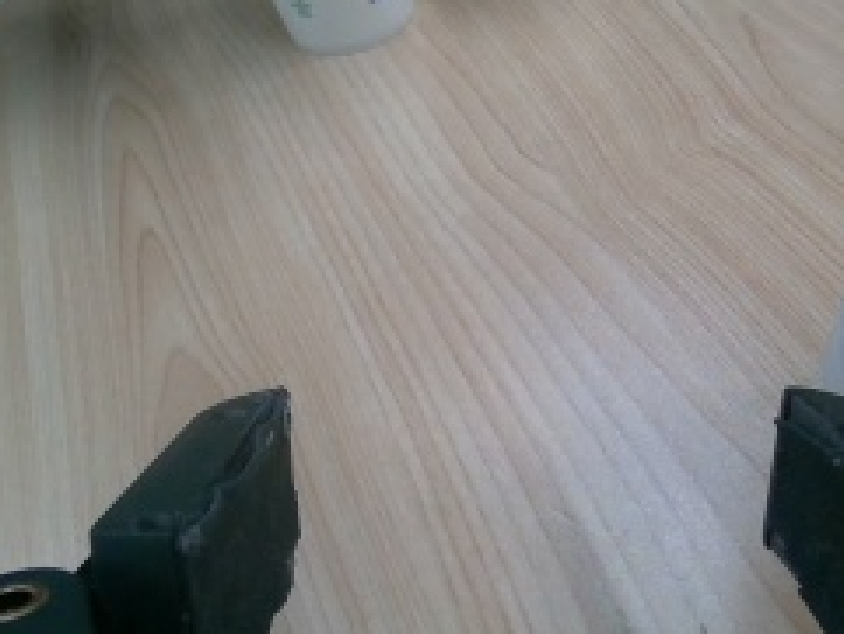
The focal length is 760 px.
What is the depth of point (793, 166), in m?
0.23
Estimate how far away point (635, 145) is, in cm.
24.6
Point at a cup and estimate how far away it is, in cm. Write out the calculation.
Pixel: (344, 15)
Edge pixels: (281, 15), (407, 15)
Size in the image = 407 − 281 = 126 px
Actual size ≈ 4.9 cm
Distance from the camera = focal length × actual size ÷ size in the image = 760 × 4.9 ÷ 126 = 29.6 cm
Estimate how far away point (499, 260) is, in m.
0.23
